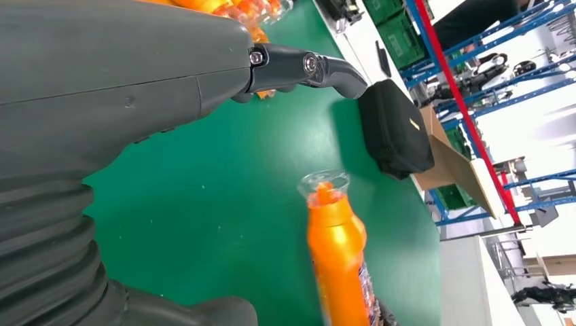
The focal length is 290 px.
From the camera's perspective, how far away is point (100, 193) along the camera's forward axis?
0.234m

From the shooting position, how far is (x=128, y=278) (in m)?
0.227

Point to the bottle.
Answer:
(340, 252)
